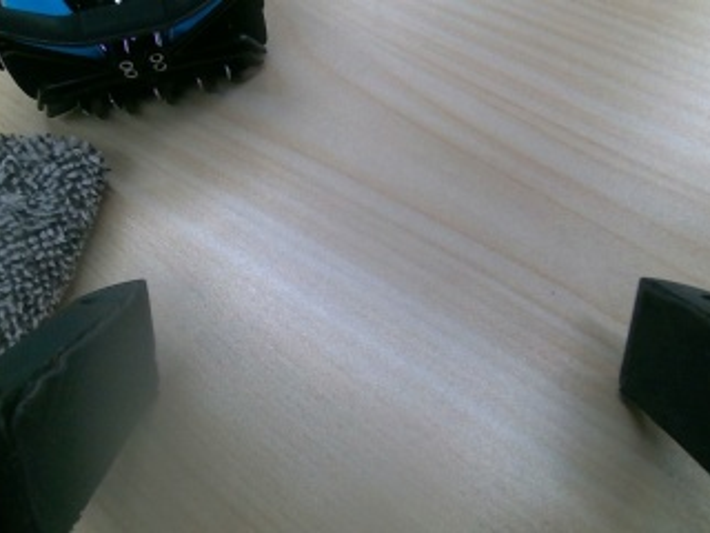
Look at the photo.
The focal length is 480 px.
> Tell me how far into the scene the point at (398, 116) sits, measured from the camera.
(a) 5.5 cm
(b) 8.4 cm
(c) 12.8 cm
c
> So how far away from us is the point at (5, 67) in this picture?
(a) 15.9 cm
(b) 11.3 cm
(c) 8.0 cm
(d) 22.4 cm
b
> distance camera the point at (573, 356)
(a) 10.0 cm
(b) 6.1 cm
a
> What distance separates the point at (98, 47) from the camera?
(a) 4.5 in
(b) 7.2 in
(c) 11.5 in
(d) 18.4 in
a
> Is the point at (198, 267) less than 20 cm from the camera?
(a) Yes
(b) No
a
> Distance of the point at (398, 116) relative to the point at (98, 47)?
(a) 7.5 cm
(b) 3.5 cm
a
